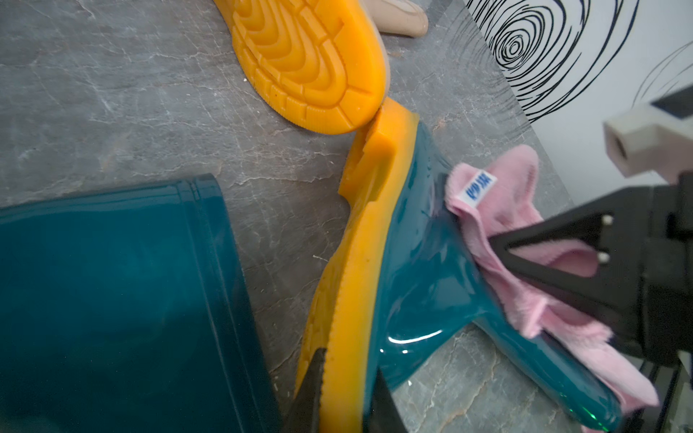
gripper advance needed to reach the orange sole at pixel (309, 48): 10.7 cm
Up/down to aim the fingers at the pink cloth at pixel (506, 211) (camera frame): Up
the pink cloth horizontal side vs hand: Right
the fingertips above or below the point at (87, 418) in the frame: Above
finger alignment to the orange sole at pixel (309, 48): 2.1 cm left and 10.7 cm up
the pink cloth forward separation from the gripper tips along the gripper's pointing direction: 9.4 cm
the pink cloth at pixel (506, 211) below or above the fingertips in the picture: Above
